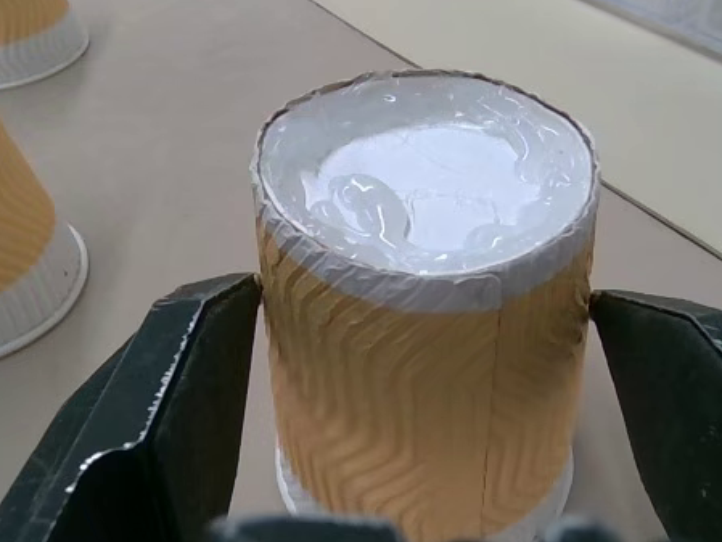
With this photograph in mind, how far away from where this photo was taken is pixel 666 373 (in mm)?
81

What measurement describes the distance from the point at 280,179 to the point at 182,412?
0.04 metres

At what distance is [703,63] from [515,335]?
0.843 feet

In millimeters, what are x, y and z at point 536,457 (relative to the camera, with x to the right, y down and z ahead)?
(29, 30, 102)

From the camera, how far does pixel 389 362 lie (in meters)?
0.09

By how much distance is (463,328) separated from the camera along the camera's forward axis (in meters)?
0.08

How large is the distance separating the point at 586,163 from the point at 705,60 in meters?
0.23

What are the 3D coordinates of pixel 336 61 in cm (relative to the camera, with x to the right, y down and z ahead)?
(-1.1, -9.7, 29.1)

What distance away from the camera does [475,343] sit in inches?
3.29

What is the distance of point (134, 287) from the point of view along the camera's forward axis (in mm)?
196

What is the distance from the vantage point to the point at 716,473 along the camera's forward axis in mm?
70

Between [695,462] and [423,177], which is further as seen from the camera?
[423,177]

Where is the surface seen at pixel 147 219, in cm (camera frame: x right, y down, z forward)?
(-7.3, -1.8, 21.8)

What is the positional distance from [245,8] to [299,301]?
0.29 meters

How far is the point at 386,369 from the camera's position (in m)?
0.09

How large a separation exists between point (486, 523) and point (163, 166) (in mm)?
183

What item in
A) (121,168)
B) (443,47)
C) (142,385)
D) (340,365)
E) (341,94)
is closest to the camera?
(142,385)

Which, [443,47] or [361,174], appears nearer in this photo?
[361,174]

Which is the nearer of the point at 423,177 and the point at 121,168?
the point at 423,177

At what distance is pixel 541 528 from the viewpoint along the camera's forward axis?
0.12 metres

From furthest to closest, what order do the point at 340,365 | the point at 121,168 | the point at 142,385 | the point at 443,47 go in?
the point at 443,47, the point at 121,168, the point at 340,365, the point at 142,385

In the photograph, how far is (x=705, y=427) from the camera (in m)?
0.07
